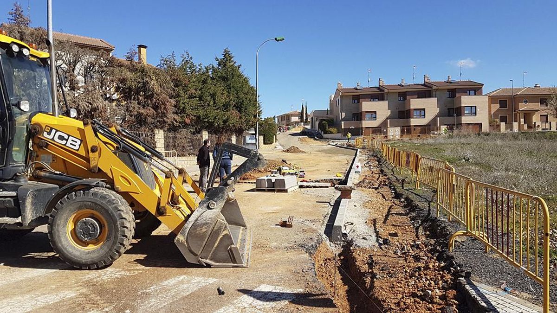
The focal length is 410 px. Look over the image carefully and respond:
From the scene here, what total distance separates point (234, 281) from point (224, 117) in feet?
83.6

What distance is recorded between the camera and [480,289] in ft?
14.7

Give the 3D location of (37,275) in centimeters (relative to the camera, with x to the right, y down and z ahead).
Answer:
(-311, 154, 526)

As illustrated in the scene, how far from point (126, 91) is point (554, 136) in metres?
38.1

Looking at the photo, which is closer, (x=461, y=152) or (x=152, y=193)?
(x=152, y=193)

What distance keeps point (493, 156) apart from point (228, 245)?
19.1 m

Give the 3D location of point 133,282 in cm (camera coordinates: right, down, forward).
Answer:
(-176, 154, 496)

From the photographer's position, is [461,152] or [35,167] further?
[461,152]

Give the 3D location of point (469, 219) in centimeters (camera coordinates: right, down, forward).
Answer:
(304, 100, 648)

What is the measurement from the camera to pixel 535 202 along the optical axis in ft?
14.6

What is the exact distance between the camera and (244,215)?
9.34 m

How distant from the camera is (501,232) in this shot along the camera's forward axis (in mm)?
5043

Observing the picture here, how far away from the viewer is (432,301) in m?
4.54

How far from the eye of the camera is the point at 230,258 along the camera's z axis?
5453 mm

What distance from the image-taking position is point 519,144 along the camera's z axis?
1135 inches

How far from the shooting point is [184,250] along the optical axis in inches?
210

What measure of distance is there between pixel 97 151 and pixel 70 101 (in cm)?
1522

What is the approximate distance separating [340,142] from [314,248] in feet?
177

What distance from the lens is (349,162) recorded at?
89.5 feet

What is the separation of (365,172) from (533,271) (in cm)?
1502

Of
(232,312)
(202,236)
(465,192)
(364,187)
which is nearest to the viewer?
(232,312)

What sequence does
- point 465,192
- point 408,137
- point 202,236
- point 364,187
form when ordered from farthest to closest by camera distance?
point 408,137, point 364,187, point 465,192, point 202,236

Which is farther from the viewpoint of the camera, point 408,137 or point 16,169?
point 408,137
